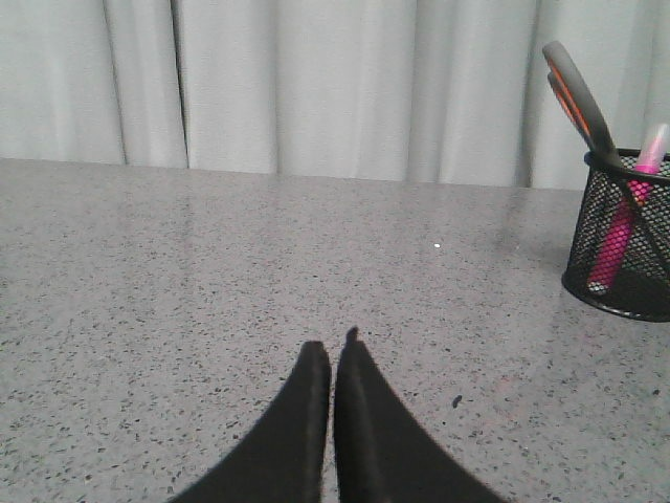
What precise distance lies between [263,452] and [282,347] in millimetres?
221

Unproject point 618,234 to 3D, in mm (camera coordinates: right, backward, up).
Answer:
(182, -336, -2)

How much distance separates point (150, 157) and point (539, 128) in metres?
0.467

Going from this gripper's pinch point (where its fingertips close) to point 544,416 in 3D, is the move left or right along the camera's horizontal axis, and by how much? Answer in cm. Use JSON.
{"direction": "right", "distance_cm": 10.0}

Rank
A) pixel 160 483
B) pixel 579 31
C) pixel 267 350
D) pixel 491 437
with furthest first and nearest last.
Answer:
1. pixel 579 31
2. pixel 267 350
3. pixel 491 437
4. pixel 160 483

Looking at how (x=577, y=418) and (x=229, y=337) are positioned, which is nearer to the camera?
(x=577, y=418)

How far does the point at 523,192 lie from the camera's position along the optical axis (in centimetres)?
61.6

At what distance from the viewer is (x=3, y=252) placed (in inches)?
15.14

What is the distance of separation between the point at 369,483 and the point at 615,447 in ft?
0.709

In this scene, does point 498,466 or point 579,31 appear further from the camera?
point 579,31

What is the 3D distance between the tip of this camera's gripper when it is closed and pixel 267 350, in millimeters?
176

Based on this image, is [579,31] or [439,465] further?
[579,31]

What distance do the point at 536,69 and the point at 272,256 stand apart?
0.411 meters

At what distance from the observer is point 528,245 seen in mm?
455

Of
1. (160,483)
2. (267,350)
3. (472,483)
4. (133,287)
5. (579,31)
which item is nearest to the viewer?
(472,483)

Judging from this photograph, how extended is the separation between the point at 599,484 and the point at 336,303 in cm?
17.4

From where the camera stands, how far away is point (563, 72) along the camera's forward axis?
327 mm

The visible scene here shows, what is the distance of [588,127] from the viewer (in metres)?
0.327

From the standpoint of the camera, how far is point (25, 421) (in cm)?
22.7

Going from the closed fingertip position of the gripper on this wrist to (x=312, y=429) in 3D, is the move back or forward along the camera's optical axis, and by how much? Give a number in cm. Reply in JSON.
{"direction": "back", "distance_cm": 3.9}

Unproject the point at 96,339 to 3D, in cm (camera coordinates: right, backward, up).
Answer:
(-13.2, -28.7, -6.0)

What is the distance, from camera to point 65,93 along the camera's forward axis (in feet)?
1.885

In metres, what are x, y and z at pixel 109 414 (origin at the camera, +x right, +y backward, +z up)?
(-0.102, -0.234, -0.082)

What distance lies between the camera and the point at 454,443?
228mm

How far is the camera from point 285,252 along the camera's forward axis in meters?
0.412

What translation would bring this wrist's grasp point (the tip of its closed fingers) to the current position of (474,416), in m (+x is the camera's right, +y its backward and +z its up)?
(0.066, -0.129, -0.055)

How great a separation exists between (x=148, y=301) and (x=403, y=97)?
0.384m
